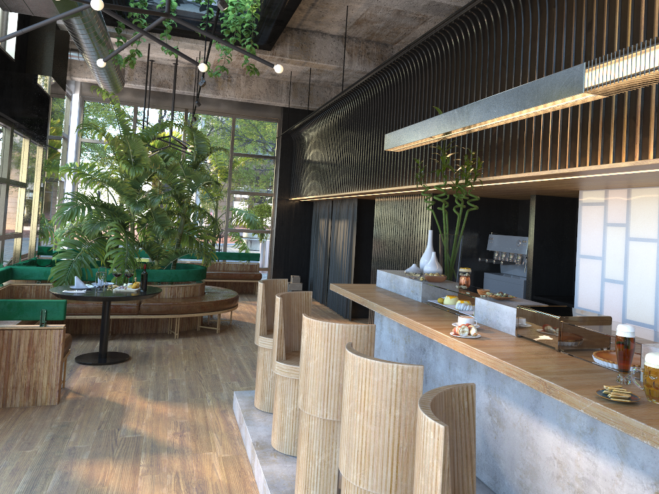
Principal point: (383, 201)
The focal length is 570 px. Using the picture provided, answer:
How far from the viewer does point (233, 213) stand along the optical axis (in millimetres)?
12227

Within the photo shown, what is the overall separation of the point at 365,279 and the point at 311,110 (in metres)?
4.60

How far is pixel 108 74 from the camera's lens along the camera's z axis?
319 inches

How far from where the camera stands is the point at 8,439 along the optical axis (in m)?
3.94

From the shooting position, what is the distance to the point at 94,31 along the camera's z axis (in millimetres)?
6280

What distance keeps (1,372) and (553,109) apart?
4602mm

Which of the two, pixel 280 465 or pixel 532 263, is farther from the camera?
pixel 532 263

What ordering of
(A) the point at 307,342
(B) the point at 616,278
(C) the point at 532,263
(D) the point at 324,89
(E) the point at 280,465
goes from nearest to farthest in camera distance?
1. (A) the point at 307,342
2. (E) the point at 280,465
3. (B) the point at 616,278
4. (C) the point at 532,263
5. (D) the point at 324,89

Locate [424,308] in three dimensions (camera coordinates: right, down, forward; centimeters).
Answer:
(29, 75, 401)

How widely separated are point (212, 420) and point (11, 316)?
1838mm

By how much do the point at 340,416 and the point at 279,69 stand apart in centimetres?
228

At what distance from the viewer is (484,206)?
7117 mm

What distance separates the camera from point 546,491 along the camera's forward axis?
9.24 feet

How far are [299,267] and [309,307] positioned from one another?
8558mm

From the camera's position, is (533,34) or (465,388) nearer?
(465,388)

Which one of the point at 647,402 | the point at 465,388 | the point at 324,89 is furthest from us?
the point at 324,89

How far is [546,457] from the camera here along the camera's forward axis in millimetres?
2832

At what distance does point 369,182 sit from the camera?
7.52 metres

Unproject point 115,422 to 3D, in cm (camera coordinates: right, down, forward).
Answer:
(-205, 169, 436)

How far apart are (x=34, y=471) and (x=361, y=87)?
5689mm

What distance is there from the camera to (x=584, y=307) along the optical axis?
5010 millimetres

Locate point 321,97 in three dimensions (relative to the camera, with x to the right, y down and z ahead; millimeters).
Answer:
(-1322, -2191, 12043)

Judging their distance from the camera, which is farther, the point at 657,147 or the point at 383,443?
the point at 657,147
